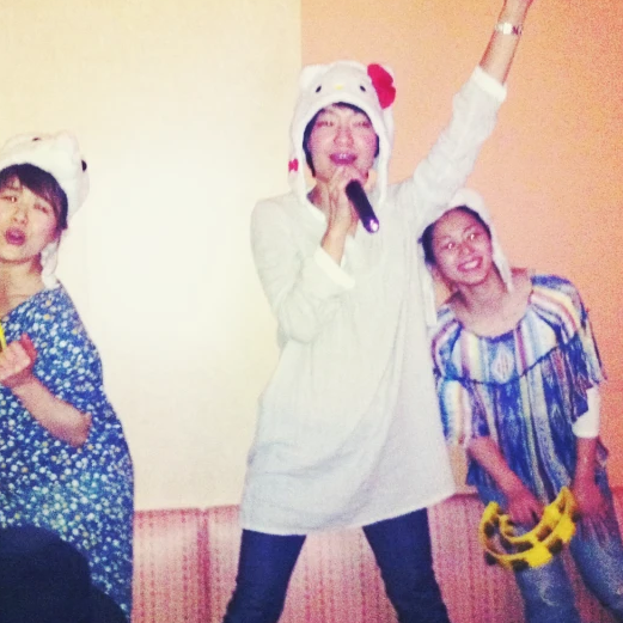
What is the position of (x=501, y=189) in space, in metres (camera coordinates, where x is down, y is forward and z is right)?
(-0.28, 1.68, 0.44)

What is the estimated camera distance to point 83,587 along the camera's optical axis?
1425 mm

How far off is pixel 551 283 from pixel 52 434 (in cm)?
113

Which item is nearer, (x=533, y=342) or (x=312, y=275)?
(x=312, y=275)

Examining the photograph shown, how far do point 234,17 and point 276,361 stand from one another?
0.76 metres

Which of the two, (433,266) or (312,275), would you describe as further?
(433,266)

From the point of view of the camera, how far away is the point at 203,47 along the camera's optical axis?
1.59m

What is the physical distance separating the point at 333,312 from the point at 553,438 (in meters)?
0.59

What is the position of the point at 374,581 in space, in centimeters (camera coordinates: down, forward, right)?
(59, 160, 14)

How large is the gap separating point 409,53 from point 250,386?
824mm

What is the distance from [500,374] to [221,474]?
0.65 meters

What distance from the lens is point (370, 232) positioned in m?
1.42

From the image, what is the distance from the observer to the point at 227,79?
1595mm

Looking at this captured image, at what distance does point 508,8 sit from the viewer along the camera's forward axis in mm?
1536

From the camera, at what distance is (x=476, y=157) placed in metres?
1.57

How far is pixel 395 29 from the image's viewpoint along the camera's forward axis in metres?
1.63

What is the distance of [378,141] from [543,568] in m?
0.97

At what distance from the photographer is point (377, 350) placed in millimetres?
1451

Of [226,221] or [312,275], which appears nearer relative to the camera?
[312,275]

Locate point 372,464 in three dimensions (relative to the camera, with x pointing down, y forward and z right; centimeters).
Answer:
(30, 144, 12)

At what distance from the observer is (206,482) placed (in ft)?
5.27
